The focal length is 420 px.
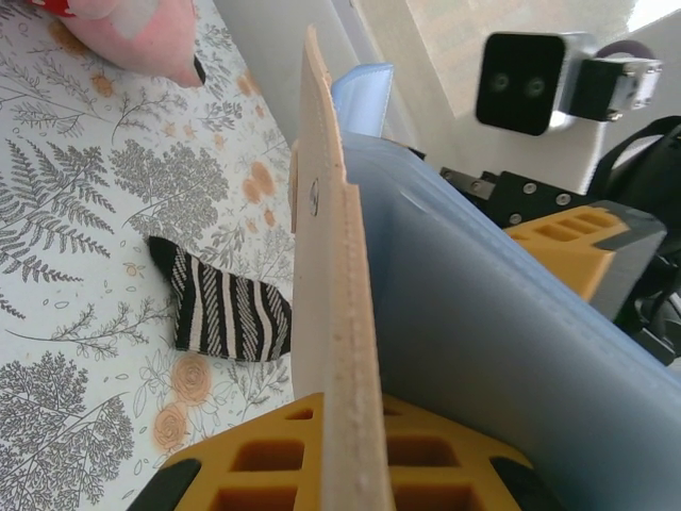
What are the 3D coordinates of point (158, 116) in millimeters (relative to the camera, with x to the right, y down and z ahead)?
(-168, -131, 393)

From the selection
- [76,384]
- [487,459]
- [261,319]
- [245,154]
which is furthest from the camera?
[245,154]

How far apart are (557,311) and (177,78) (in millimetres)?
393

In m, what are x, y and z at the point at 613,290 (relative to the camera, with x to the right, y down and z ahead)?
(0.084, 0.010, 0.125)

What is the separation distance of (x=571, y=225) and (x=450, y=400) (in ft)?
0.313

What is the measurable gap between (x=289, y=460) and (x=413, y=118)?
0.658 m

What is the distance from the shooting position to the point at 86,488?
0.757 ft

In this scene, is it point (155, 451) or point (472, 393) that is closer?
point (472, 393)

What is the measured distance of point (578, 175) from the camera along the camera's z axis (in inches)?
7.51

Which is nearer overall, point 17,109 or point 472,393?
point 472,393

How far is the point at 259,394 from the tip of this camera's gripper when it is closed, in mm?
312

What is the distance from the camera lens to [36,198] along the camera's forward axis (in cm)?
26.2

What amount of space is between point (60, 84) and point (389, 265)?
0.343 metres

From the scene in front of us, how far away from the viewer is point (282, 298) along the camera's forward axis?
0.438 metres

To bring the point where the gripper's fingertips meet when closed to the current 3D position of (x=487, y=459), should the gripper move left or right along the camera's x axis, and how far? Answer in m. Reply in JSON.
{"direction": "right", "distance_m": 0.021}

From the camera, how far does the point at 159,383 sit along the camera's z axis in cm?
29.4

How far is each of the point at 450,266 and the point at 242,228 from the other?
0.405 metres

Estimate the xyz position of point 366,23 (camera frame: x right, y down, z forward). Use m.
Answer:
(0.046, -0.352, 0.631)

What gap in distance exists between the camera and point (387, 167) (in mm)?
74

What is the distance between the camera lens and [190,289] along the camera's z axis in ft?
1.069

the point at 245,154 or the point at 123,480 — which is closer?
the point at 123,480

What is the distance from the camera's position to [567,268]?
0.376ft

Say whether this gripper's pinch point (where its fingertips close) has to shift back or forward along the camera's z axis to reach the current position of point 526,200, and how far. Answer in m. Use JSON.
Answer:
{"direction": "forward", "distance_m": 0.097}

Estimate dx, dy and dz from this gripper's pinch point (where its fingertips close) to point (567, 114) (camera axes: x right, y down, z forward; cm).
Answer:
(10.0, -9.7, 8.9)

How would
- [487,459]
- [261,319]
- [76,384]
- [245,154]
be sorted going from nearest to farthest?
[487,459]
[76,384]
[261,319]
[245,154]

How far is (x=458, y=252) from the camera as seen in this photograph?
65 mm

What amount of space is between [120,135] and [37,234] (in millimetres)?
123
